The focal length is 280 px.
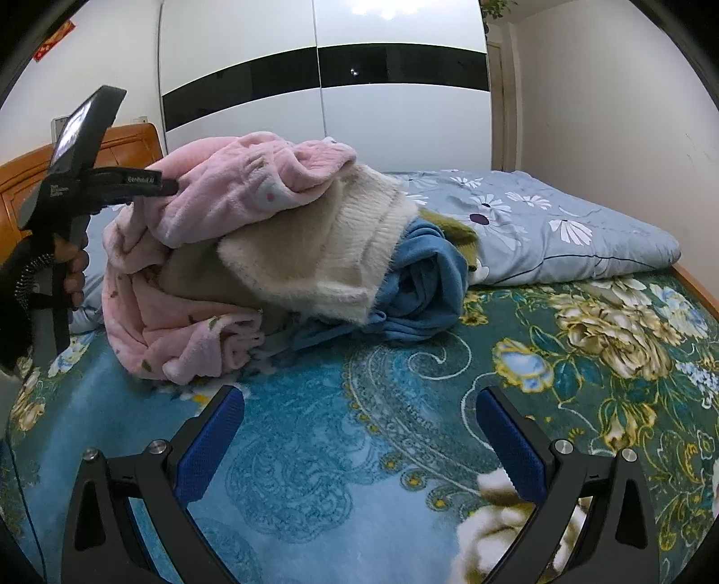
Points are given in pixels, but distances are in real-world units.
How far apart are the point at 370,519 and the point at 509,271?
1.238ft

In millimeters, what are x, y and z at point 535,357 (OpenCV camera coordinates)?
(208, 58, 271)

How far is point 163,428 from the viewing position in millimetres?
238

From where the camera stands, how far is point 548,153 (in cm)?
196.1

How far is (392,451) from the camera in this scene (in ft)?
0.702

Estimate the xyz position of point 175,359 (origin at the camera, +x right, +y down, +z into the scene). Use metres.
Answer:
(-0.221, 0.061, 0.276)

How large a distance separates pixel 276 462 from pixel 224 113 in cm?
181.0

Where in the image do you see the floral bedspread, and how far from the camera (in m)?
(315,449), 0.222 m

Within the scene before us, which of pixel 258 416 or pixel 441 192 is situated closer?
pixel 258 416

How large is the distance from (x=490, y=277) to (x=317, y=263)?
0.861 feet

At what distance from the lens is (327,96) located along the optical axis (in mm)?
1221

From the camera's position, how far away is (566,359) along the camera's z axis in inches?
10.18

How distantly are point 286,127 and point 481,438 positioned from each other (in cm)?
170.0

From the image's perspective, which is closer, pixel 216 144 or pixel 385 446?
pixel 385 446

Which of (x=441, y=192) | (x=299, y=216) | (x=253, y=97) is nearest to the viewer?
(x=299, y=216)

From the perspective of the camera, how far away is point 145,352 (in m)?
0.273

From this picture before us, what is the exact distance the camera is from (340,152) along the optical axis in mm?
236

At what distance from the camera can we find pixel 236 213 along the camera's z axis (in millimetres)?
223
